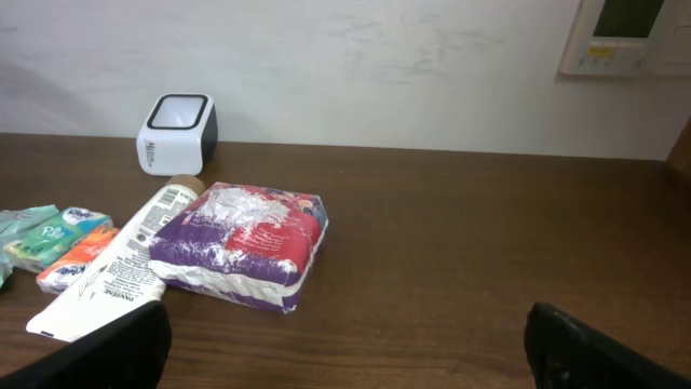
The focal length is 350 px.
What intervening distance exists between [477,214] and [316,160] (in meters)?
0.262

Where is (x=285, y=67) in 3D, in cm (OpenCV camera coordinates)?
(-9.1, -20.2, 56.3)

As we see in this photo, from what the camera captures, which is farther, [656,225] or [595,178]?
[595,178]

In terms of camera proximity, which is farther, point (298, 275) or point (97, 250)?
point (97, 250)

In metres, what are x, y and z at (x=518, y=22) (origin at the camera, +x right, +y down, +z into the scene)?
(0.264, -0.256, 0.520)

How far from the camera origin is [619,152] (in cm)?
62.2

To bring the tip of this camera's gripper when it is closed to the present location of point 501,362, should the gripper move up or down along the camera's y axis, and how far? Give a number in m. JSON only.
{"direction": "down", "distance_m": 0.095}

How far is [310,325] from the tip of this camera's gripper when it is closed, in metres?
0.213

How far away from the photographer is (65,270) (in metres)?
0.303

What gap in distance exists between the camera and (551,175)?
0.559 m

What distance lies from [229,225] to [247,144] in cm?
35.1

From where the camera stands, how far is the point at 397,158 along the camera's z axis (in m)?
0.590

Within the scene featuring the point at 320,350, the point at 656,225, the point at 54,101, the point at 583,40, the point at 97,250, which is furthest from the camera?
the point at 54,101

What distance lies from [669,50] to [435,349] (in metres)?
0.601

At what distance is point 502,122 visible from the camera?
1.970 ft

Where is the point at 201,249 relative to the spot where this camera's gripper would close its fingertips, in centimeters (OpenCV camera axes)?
(-11.4, 1.0, 18.8)

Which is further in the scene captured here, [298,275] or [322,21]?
[322,21]

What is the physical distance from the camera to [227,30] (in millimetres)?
536

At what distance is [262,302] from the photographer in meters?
0.288

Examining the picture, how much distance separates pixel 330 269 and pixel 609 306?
0.262 meters

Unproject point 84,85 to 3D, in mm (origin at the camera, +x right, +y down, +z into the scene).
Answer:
(-436, -182, 588)

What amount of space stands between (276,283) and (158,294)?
0.349 ft

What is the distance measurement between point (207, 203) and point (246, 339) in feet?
0.417

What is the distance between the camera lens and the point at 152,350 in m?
0.088

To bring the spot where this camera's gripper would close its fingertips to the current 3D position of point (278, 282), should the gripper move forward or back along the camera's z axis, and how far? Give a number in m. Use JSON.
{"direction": "forward", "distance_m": 0.179}

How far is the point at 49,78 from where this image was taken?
1.914ft

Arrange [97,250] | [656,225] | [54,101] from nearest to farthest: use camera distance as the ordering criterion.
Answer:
[97,250]
[656,225]
[54,101]
